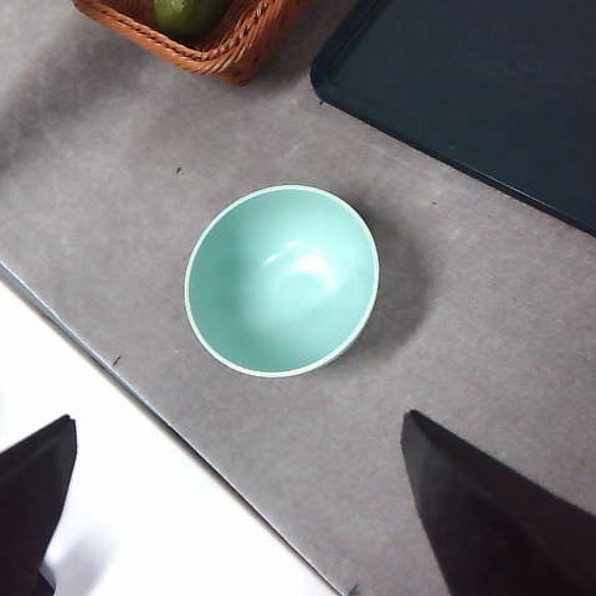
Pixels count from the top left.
Measured from the gripper's fingertips, the closer of the dark tray at <507, 90> and the bowl at <283, 267> is the bowl.
If the robot picked up the dark tray at <507, 90>, it would carry it to the wicker basket at <236, 49> by moving it to the left in the frame.
Along the image's vertical axis, the wicker basket at <236, 49> is displaced from the bowl at <283, 267> in this direction: up.
